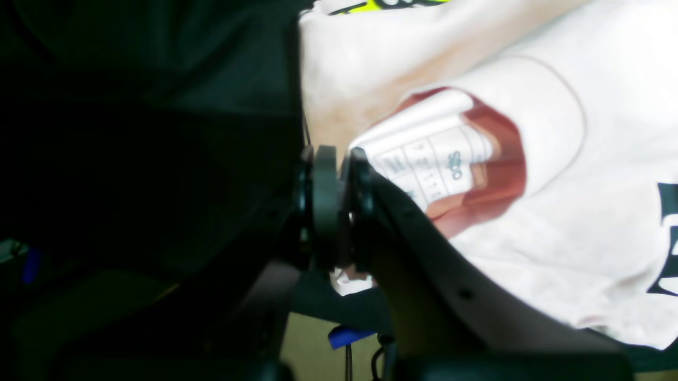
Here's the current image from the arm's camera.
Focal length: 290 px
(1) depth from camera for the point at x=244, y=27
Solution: 20.7 cm.
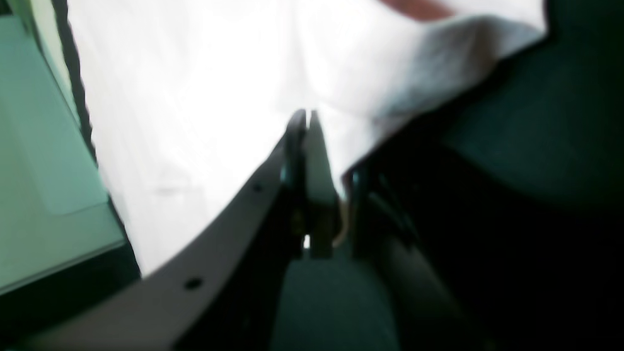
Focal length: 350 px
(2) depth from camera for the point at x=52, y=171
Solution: 69.4 cm.
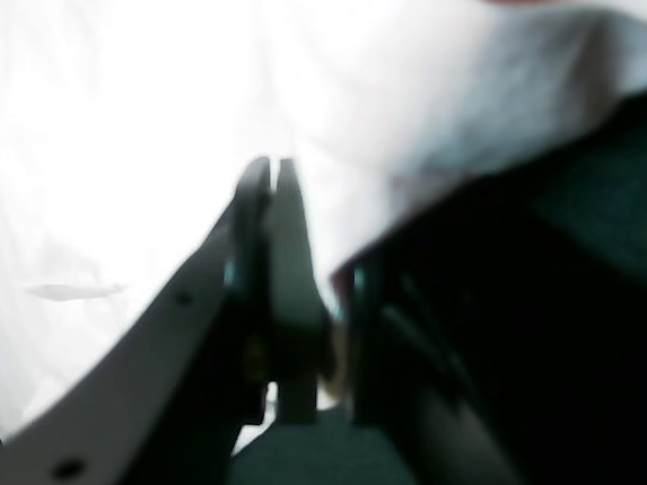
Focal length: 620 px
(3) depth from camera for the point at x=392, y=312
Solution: 8.5 cm.
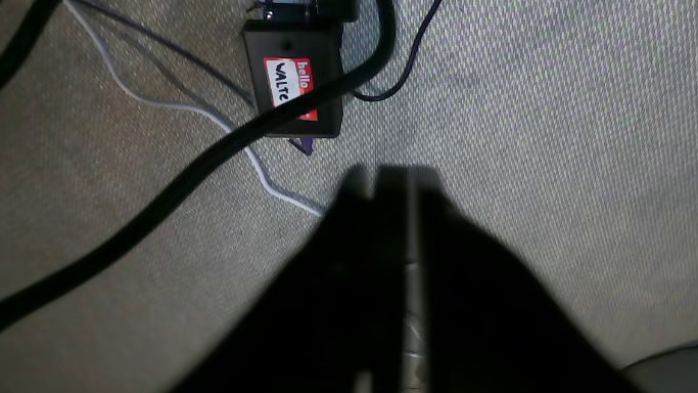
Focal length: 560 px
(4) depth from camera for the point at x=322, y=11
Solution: 60.6 cm.
